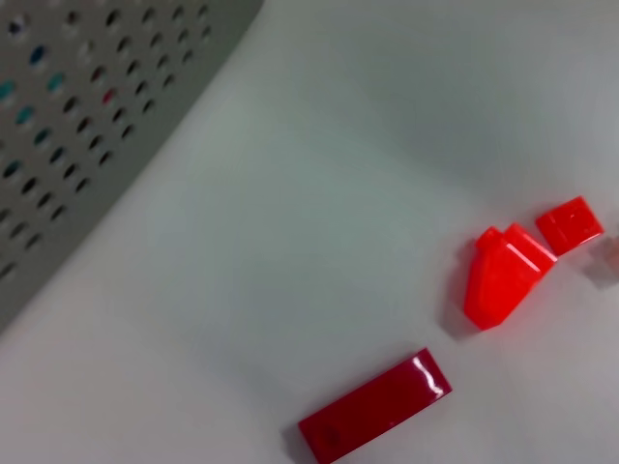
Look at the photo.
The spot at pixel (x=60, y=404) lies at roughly 7.4 in from the camera.
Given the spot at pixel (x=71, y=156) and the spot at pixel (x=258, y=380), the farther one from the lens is the spot at pixel (x=258, y=380).
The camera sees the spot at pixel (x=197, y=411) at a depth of 7.5 in.
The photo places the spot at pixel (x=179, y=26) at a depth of 6.6 in.
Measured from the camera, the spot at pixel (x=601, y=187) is 8.6 in away.
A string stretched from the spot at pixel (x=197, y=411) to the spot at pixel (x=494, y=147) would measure 5.6 in.
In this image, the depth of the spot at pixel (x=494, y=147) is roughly 8.7 in.
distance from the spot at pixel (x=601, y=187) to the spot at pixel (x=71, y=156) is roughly 7.2 in
